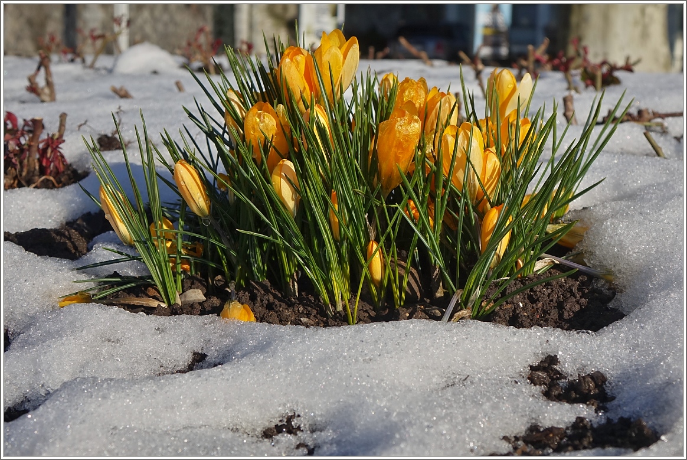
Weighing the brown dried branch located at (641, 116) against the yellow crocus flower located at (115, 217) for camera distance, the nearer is the yellow crocus flower.
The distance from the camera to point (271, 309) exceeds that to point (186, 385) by 0.064 metres.
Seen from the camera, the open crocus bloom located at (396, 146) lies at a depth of 0.391 metres.
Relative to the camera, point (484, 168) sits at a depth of 0.412 metres.
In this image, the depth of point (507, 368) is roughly 0.401 metres.
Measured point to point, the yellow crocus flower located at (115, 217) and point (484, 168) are 0.182 metres apart.
